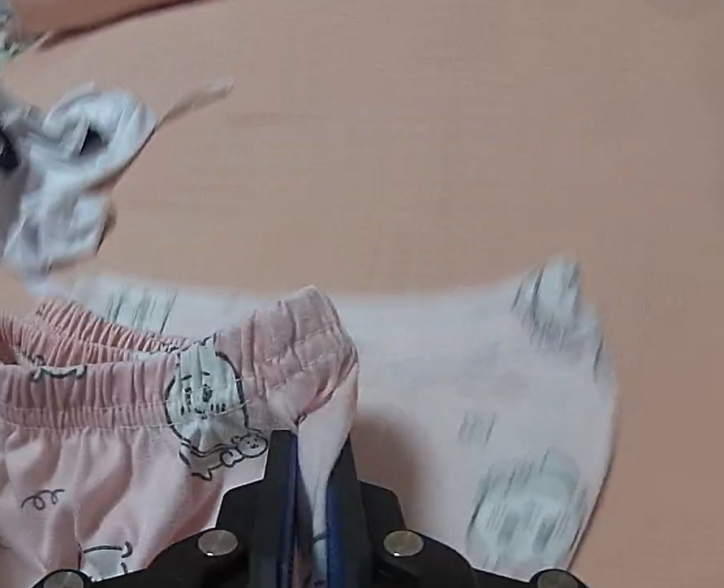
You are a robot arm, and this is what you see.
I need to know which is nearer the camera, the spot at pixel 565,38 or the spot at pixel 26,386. spot at pixel 26,386
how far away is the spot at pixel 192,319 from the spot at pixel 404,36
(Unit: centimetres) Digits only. 34.2
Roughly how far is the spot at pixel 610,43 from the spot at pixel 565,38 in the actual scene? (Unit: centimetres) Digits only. 4.3
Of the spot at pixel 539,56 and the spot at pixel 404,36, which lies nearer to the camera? spot at pixel 539,56
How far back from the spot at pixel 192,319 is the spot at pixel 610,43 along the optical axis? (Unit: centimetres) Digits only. 12.4
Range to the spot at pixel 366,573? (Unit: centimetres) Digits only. 7.1
